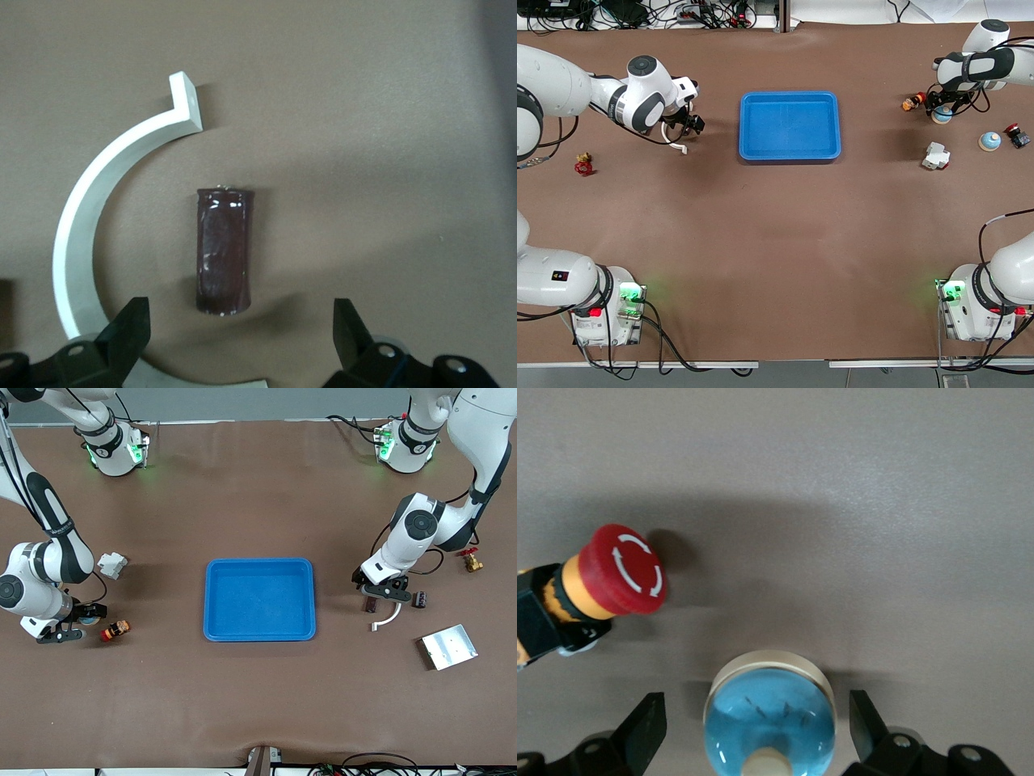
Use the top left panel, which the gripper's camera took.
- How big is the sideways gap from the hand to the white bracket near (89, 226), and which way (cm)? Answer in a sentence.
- Measured sideways from the fingers, the position of the white bracket near (89, 226) is 8.3 centimeters to the left.
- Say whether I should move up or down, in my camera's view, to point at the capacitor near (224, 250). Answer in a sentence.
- In the gripper's camera frame, the direction toward the capacitor near (224, 250) is up.
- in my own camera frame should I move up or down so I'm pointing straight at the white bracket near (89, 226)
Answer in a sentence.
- To be aimed dead at the white bracket near (89, 226), I should move in my camera view up.
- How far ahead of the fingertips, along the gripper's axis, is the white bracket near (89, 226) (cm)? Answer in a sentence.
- Counting only the direction the gripper points, the white bracket near (89, 226) is ahead of the jaw tips by 0.9 centimeters.
